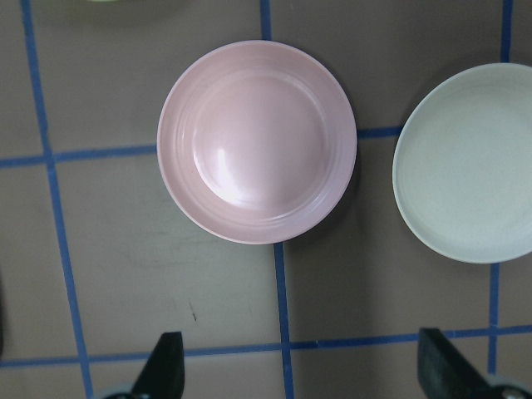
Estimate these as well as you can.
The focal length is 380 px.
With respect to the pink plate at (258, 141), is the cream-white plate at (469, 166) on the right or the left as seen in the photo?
right
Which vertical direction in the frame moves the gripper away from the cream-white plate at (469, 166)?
down
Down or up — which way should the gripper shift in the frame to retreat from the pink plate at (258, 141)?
down
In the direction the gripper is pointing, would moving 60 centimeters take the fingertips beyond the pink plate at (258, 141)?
yes
